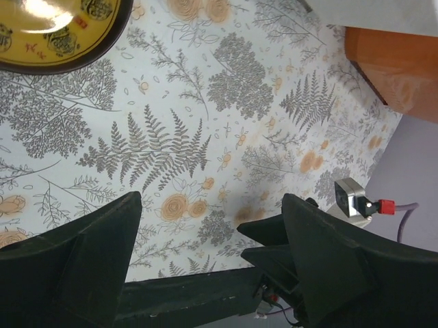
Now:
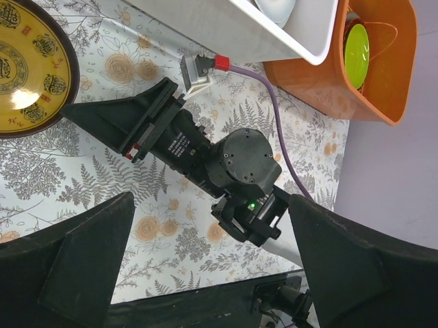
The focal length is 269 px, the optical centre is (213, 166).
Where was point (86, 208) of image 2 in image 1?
[110, 178]
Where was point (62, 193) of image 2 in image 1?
[84, 155]
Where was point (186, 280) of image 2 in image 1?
[201, 263]
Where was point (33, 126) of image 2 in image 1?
[59, 61]
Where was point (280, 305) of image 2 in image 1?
[282, 293]
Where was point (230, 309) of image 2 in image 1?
[235, 293]
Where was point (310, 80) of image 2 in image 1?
[404, 65]
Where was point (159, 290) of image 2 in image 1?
[173, 271]
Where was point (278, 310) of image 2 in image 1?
[279, 296]
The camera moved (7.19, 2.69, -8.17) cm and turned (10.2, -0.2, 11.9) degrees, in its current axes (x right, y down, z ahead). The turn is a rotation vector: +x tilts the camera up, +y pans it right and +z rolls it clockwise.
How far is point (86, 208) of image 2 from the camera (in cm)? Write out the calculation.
Same point in image 1: (110, 178)
Lens distortion: small
Corrected for the turn = (110, 178) rotated by (-10.2, 0.2, -11.9) degrees = (118, 248)
Shift in y = 248 - 208 = 40 px
Pixels from centre = 248 - 166 = 82 px
Depth = (focal length · move down - pixels from centre · move ahead) / shift = (269 · 2.69 - 82 · (-8.17)) / 40 = (723.61 - (-669.94)) / 40 = 1393.55 / 40 = 34.8 cm
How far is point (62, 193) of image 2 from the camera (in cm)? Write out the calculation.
Same point in image 1: (84, 155)
Lens distortion: small
Corrected for the turn = (84, 155) rotated by (-10.2, 0.2, -11.9) degrees = (88, 230)
Shift in y = 230 - 193 = 37 px
Pixels from centre = 230 - 166 = 64 px
Depth = (focal length · move down - pixels from centre · move ahead) / shift = (269 · 2.69 - 64 · (-8.17)) / 37 = (723.61 - (-522.88)) / 37 = 1246.49 / 37 = 33.7 cm
